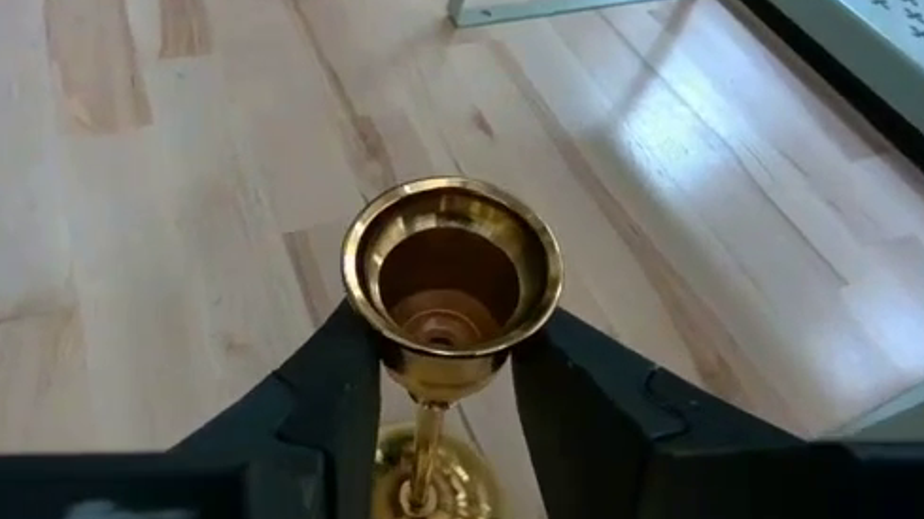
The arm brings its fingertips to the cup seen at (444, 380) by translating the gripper 3 millimeters to the left, 0 millimeters down and 16 millimeters back.
